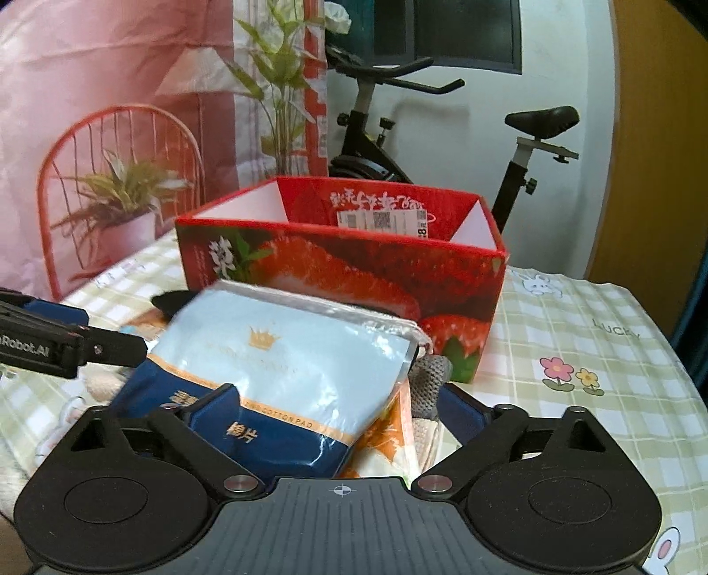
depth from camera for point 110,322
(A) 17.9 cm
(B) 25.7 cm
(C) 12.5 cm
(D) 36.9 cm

D

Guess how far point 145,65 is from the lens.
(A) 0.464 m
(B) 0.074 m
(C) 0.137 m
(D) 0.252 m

A

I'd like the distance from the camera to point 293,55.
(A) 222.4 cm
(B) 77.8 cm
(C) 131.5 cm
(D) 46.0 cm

B

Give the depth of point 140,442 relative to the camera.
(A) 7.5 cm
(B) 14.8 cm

A

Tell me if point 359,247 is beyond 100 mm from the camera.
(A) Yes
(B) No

A

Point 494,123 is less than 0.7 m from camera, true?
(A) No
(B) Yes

A

